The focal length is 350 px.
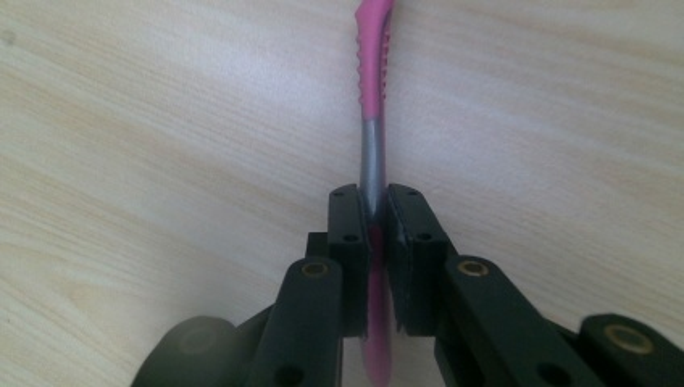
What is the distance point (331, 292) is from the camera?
63mm

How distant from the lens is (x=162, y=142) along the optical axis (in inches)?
5.13

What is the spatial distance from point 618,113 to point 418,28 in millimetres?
72

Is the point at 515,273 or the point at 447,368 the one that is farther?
the point at 515,273

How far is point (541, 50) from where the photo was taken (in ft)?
0.38

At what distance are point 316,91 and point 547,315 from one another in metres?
0.11

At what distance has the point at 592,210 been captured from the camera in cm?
11.6

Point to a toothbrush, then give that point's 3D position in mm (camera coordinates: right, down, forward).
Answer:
(371, 89), at (8, -26, 88)

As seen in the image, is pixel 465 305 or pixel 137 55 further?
pixel 137 55

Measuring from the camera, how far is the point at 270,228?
127mm

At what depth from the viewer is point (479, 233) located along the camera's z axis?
119 millimetres

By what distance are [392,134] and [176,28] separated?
0.09m

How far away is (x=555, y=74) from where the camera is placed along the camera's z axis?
0.12 m

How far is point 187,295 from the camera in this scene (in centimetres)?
13.1

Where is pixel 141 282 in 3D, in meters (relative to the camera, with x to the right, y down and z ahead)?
(-0.076, 0.034, 0.132)

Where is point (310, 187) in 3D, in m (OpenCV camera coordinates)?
(-0.011, -0.002, 0.125)

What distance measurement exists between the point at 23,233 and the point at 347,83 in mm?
139
